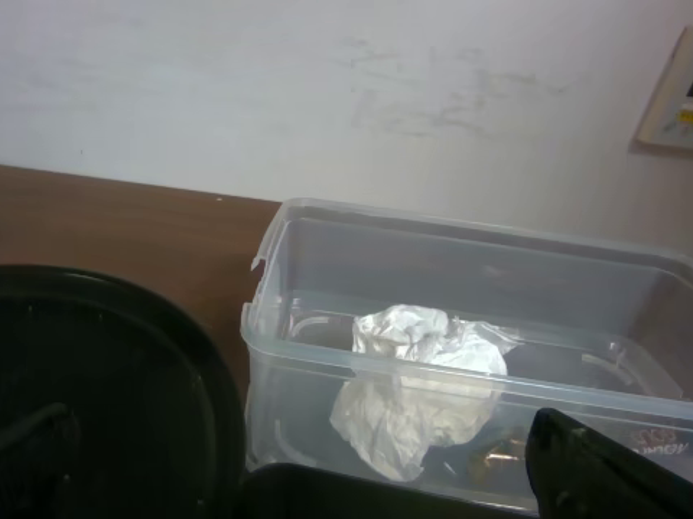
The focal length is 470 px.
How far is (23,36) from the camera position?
1.723 feet

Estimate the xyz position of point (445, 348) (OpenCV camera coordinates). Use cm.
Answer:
(5.8, 5.3, 28.7)

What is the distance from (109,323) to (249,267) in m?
0.149

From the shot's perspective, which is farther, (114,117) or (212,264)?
(114,117)

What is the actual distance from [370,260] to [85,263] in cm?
26.8

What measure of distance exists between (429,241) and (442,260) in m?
0.021

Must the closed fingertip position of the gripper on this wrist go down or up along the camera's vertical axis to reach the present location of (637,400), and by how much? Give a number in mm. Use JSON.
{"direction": "down", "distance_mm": 28}

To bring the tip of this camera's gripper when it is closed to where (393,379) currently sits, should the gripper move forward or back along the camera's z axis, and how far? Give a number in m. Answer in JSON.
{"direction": "forward", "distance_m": 0.130}

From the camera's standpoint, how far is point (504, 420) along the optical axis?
0.797 feet

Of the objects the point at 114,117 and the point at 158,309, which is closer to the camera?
the point at 158,309

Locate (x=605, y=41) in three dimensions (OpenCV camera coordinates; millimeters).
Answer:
(280, -239, 536)

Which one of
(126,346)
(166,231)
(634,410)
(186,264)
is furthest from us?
(166,231)

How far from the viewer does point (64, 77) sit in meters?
0.548

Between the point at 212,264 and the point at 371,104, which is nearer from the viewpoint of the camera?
the point at 212,264

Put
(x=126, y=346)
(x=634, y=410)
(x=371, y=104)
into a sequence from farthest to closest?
(x=371, y=104) > (x=126, y=346) > (x=634, y=410)

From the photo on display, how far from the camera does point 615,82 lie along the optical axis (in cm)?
55.8

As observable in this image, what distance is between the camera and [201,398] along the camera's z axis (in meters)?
0.302

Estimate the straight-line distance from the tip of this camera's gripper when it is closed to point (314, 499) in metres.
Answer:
0.168

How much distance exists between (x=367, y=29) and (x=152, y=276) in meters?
0.358

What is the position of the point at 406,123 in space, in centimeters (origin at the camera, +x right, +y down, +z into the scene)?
(7.1, -16.6, 57.9)

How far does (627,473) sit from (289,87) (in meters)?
0.552

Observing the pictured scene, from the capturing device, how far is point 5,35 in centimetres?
52.4

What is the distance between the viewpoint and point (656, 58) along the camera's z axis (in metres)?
0.545

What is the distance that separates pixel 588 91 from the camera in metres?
0.562

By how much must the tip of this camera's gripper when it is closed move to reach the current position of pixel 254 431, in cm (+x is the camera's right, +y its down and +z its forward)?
(-4.4, 6.6, 17.4)

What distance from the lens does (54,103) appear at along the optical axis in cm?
56.3

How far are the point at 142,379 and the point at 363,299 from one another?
192 mm
